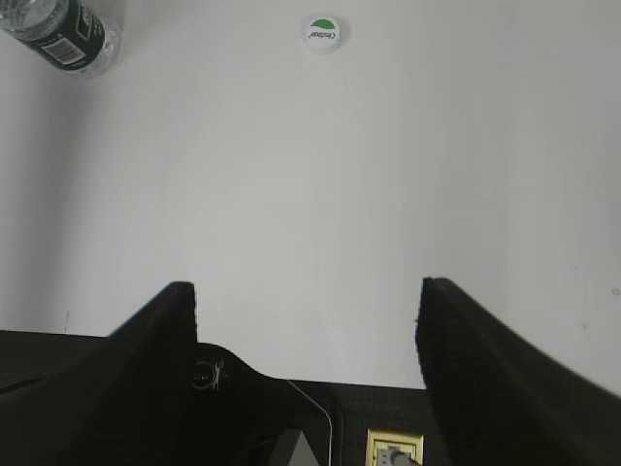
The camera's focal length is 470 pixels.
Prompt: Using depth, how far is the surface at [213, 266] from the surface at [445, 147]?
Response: ~0.223 m

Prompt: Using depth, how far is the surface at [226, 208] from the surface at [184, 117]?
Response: ~0.091 m

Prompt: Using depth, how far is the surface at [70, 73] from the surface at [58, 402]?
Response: ~0.403 m

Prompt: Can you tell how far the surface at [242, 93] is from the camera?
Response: ~0.427 m

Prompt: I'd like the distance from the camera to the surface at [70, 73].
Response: ~0.406 m

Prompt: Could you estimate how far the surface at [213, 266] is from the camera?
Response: ~0.409 m

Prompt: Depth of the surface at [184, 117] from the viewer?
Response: ~0.428 m

